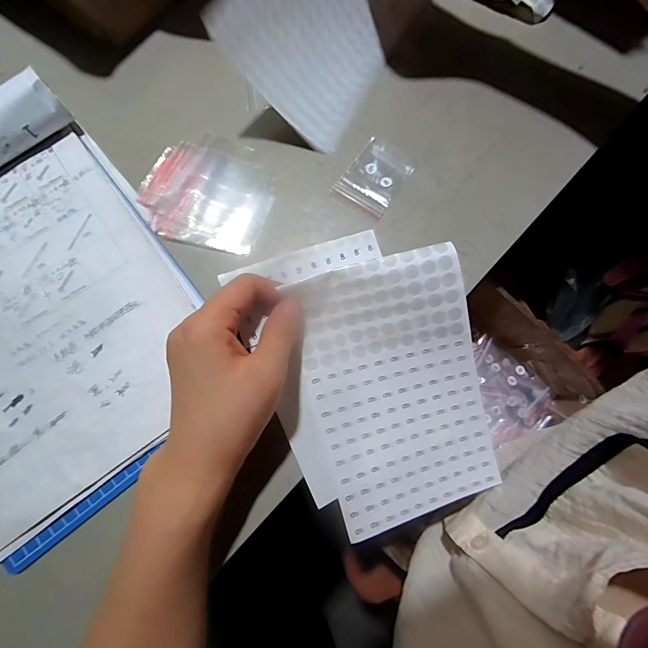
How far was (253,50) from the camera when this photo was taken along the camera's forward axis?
27.8 cm

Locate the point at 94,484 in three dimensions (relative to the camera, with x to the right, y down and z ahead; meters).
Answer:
(-0.161, 0.112, 0.252)

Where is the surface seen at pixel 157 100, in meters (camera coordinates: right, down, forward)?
(-0.156, -0.209, 0.336)

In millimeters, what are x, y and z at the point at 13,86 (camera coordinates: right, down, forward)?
(-243, -186, 282)

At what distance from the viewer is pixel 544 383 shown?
392 millimetres

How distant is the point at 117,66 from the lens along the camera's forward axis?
1.128 ft

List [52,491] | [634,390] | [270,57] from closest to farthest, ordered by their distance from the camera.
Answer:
[634,390]
[52,491]
[270,57]

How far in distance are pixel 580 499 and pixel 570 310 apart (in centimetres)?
56.4

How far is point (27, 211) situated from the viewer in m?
0.296

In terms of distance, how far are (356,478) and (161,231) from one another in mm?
249

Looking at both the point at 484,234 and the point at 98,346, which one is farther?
the point at 484,234

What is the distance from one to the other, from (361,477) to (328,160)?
26.2 centimetres

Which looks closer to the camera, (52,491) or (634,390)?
(634,390)

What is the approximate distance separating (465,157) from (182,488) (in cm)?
32.9

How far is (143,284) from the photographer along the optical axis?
0.934 ft

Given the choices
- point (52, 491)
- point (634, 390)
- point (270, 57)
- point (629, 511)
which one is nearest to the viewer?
point (629, 511)

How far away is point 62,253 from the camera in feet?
0.954

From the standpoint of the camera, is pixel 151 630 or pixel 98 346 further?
pixel 98 346

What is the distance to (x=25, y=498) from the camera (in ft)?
0.805

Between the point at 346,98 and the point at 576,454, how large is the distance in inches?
13.18

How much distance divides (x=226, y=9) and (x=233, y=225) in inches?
5.88

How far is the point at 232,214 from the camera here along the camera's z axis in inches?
11.85

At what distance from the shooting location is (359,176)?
1.026ft
